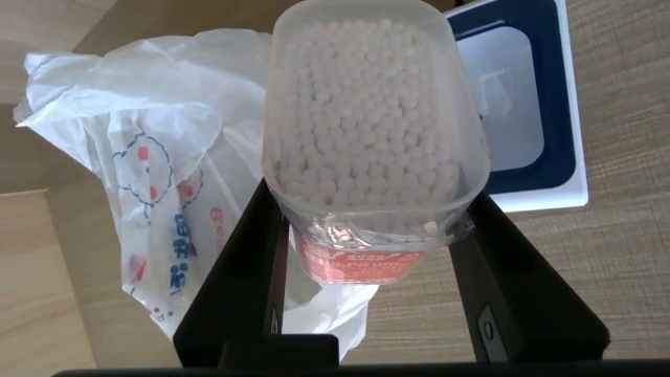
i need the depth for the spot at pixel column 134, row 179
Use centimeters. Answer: Approximately 35.1 cm.
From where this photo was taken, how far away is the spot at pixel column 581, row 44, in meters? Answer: Approximately 0.195 m.
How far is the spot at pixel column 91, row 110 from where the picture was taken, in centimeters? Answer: The camera is 24.4 cm from the spot at pixel column 91, row 110.
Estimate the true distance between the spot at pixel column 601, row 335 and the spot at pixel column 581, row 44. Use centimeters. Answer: Approximately 19.4 cm.
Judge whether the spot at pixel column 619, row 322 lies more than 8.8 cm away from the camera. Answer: Yes.
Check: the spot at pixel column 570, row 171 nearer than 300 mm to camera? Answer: Yes.
